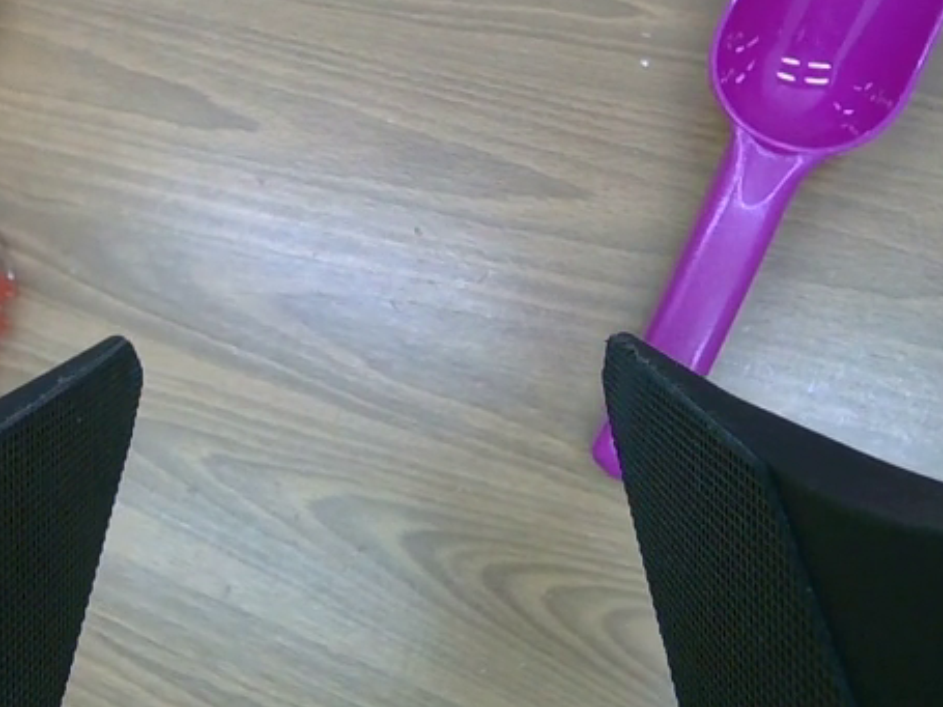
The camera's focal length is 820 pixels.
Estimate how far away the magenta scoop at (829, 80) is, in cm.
23.7
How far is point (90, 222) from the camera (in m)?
0.34
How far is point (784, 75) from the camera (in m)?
0.27
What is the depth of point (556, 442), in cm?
27.7
